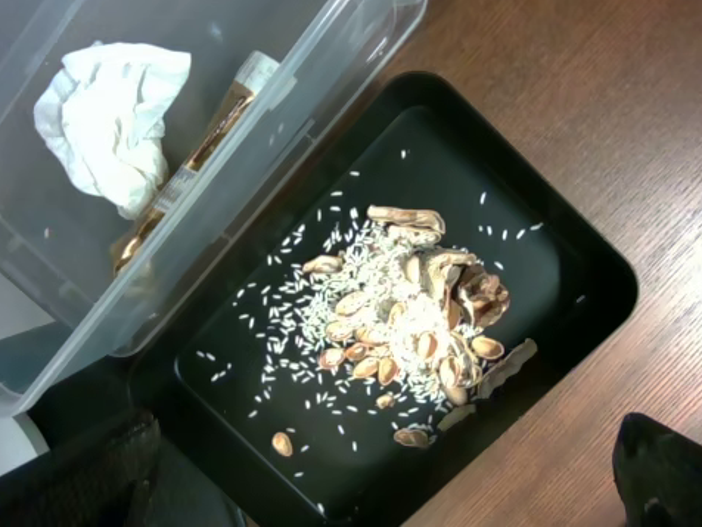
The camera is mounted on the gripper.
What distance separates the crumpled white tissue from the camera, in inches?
10.8
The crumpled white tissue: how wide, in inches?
3.2
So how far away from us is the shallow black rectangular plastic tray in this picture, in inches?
11.9
